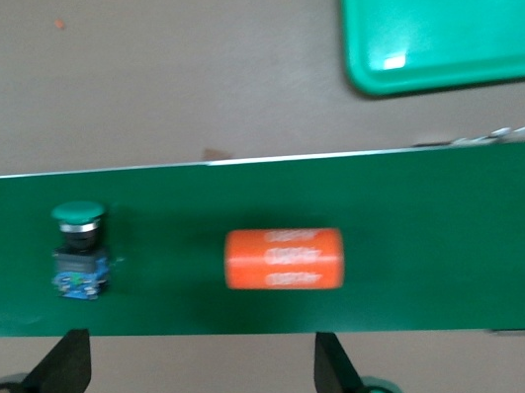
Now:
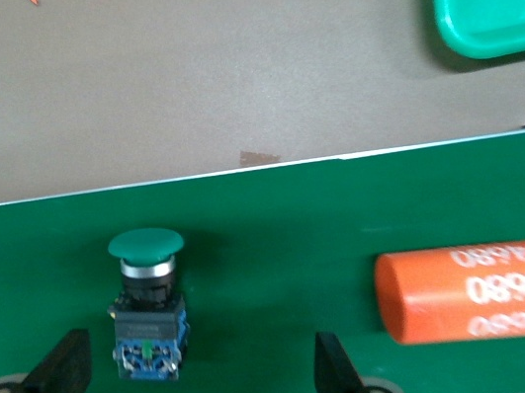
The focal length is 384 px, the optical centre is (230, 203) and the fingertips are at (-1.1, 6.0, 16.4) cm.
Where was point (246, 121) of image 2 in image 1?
[209, 126]
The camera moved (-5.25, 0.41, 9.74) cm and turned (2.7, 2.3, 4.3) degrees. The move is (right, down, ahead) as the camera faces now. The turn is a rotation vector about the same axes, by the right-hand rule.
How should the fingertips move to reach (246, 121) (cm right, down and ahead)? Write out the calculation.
Match in image 1: (209, 126)
Lens distortion: small
Without the rotation = (209, 126) rotated by (-2.7, -2.3, -4.3) degrees = (189, 147)
Shift in x = 189 - 246 = -57 px
Pixels from centre = 189 - 230 = -41 px
Depth = (focal length * move right - pixels from centre * move ahead) / shift = (384 * (-5.25) - (-41) * 9.74) / (-57) = (-2016 - (-399.34)) / (-57) = -1616.66 / (-57) = 28.4 cm
Right of the camera = (x - centre x) * depth / focal length = (246 - 230) * 28.4 / 384 = 1.2 cm
Down from the camera = (y - centre y) * depth / focal length = (121 - 203) * 28.4 / 384 = -6.1 cm
From the fingertips = (right, down, depth) - fingertips = (1.2, -6.1, 28.4) - (-1.1, 6.0, 16.4) = (2.3, -12.1, 12.0) cm
Between the fingers? no
